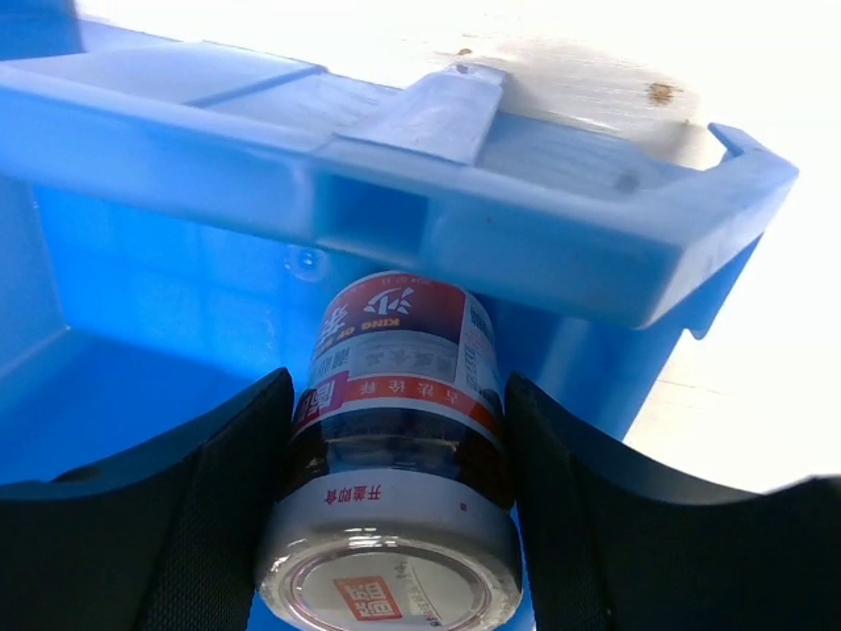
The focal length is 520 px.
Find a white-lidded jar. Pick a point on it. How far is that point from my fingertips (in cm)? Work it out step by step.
Where the fingertips would meet: at (399, 380), depth ~ 14.9 cm
White-lidded jar: at (392, 533), depth ~ 9.2 cm
Forward = object depth - fingertip depth = 9.2 - 14.9 = -5.7 cm
Right of the fingertips ~ 0.1 cm
Down from the fingertips ~ 2.1 cm
Straight-line distance = sqrt(forward**2 + right**2 + down**2) = sqrt((-5.7)**2 + 0.1**2 + 2.1**2) = 6.1 cm
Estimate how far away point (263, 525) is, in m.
0.11
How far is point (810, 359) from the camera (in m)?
0.17
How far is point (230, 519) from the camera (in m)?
0.10
